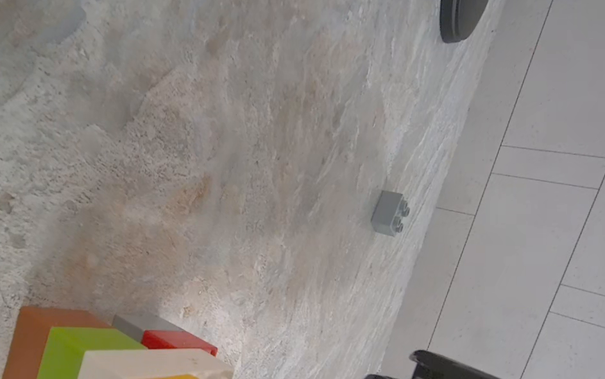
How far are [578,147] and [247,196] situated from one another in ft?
1.992

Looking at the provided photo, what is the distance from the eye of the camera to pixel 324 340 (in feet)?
1.407

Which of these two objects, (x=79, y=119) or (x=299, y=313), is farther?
(x=299, y=313)

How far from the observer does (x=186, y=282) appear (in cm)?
21.0

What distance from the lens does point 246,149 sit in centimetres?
23.6

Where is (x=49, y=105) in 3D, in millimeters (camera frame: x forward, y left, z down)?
(128, 80, -27)

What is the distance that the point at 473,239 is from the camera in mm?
739

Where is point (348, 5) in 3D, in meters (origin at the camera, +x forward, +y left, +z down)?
(0.305, -0.021, -0.101)

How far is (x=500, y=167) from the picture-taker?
741 mm

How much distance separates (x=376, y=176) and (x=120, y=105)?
0.310m

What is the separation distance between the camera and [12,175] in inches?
4.68

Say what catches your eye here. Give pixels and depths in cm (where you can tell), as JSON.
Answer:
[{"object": "loose grey brick", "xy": [390, 213], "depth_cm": 45.0}, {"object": "short red-and-grey leg", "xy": [169, 335]}]

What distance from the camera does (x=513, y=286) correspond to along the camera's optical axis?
721 millimetres

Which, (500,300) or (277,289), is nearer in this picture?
(277,289)

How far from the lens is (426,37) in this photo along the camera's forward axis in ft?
1.504

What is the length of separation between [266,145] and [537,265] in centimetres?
58.9

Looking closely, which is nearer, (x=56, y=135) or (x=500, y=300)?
(x=56, y=135)

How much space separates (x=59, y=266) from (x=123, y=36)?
0.080m
